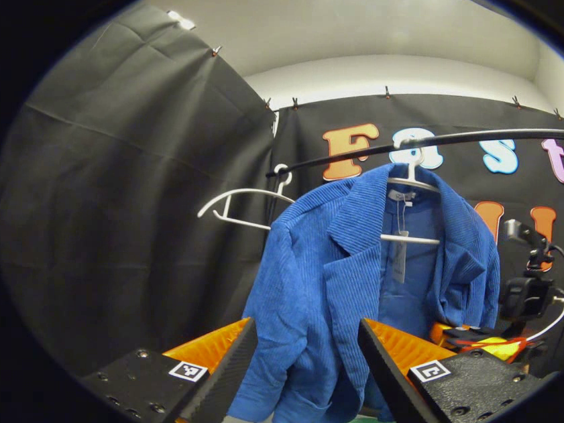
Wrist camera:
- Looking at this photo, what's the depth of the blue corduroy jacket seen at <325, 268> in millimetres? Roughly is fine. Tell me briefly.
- 248 mm, roughly.
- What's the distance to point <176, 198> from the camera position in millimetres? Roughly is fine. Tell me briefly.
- It's roughly 628 mm from the lens.
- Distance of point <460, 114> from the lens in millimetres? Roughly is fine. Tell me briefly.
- About 636 mm.
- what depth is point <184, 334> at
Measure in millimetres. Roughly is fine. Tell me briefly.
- About 578 mm.
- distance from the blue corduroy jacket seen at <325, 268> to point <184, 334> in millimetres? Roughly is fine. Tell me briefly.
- Approximately 661 mm.
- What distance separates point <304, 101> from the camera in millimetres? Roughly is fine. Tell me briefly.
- 1145 mm.
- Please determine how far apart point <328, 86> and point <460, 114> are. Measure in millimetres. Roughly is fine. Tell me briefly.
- About 1327 mm, straight-line.
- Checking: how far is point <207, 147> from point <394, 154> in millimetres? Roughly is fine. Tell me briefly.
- I get 736 mm.
